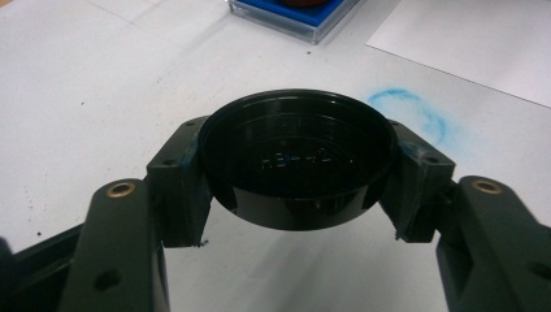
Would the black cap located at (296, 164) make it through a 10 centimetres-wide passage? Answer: Yep.
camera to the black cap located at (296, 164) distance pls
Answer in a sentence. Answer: Seen from the camera, the black cap located at (296, 164) lies at a depth of 10.2 centimetres.
